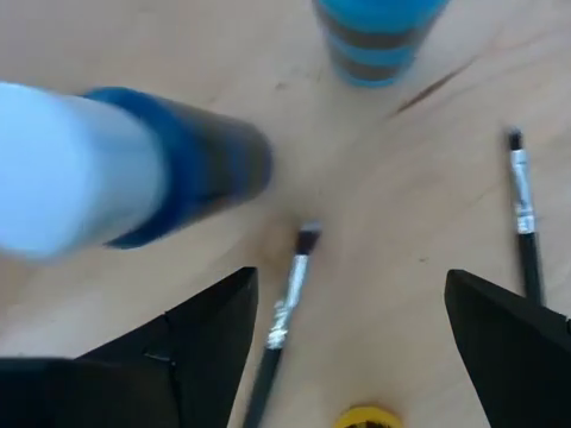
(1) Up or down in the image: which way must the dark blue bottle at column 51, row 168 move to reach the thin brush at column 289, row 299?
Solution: down
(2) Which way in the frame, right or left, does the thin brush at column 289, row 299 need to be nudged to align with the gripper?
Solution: right
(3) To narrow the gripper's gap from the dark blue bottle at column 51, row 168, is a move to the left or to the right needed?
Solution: left
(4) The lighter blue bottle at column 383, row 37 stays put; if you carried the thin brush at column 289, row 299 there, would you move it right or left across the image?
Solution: right
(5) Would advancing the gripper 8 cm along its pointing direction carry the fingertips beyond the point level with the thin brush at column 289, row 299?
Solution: yes
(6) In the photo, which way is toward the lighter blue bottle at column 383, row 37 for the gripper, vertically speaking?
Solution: up
